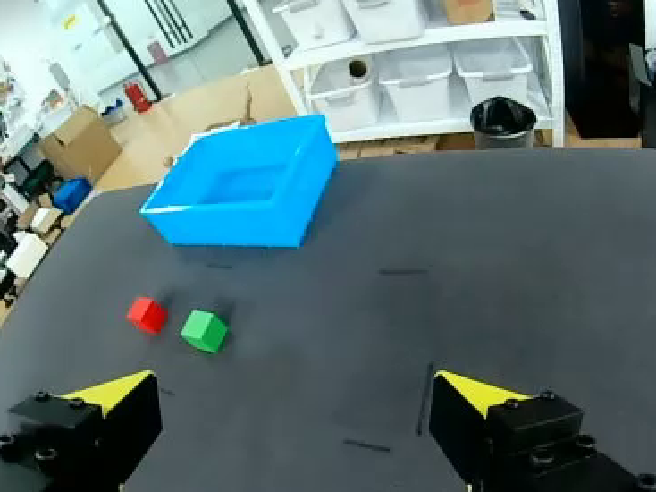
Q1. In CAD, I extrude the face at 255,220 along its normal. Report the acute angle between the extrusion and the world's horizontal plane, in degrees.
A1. 2

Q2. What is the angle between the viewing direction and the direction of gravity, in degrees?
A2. 47

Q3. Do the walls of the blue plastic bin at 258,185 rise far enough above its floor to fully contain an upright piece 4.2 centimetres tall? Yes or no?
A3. yes

